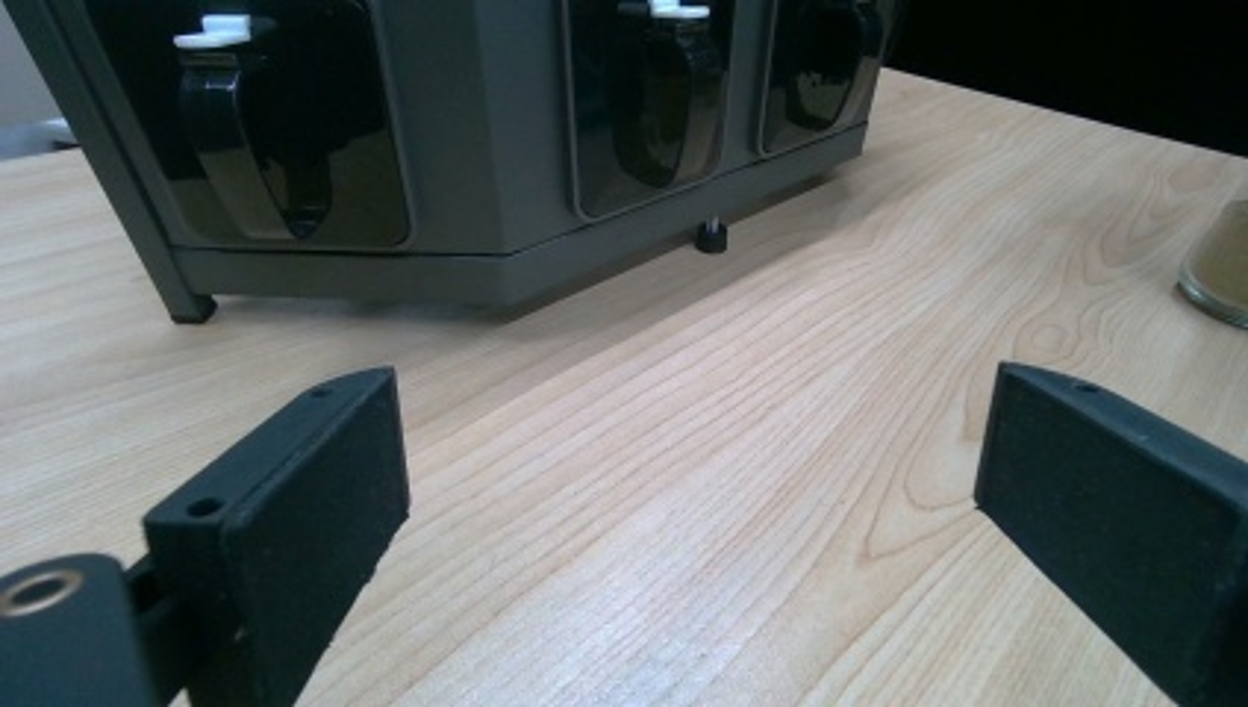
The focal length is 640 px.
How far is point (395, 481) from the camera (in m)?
0.10
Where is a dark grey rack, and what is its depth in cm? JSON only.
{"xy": [487, 148], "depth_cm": 21.3}
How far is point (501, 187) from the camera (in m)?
0.22
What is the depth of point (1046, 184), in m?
0.44
